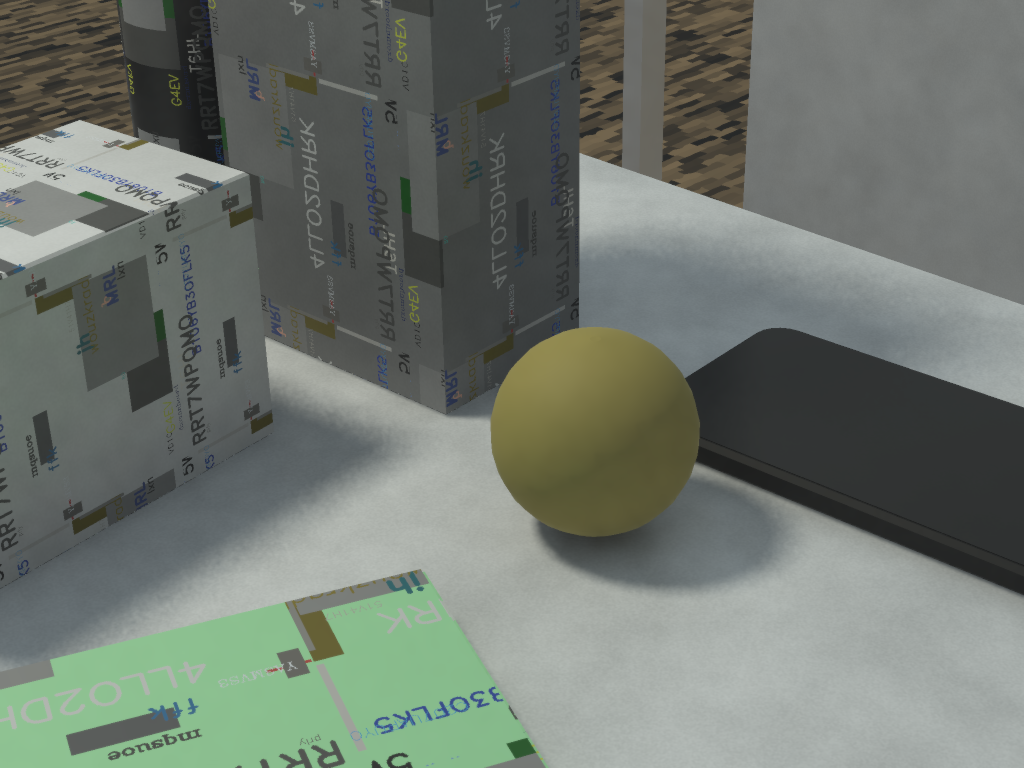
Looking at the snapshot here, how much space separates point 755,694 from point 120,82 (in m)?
3.412

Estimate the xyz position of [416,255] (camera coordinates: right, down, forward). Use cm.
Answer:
(-2.7, -3.7, 49.2)

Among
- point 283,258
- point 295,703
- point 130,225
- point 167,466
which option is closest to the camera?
point 295,703

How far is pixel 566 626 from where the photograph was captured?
42.1cm

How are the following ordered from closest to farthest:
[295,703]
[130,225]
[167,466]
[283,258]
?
[295,703], [130,225], [167,466], [283,258]

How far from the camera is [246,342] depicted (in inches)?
19.00

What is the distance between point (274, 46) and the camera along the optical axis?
0.499m

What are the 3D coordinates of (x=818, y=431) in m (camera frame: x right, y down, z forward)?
(0.086, 0.013, 0.484)

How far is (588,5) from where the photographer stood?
13.277 feet

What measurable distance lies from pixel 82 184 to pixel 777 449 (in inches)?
7.91

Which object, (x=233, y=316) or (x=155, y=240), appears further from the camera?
(x=233, y=316)

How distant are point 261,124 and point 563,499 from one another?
164mm

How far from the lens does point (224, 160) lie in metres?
0.536

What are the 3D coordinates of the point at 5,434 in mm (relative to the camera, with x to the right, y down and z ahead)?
(-124, 12, 424)

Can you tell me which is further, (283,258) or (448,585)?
(283,258)

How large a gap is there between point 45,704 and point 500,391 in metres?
0.137

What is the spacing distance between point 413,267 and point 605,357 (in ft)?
0.289

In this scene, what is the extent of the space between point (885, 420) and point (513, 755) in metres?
0.179

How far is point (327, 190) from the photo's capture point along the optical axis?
50.8 cm

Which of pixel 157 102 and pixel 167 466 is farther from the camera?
pixel 157 102

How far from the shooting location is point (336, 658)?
0.389 meters

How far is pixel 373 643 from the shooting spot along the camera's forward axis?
394 mm

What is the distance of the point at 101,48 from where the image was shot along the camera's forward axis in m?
3.822
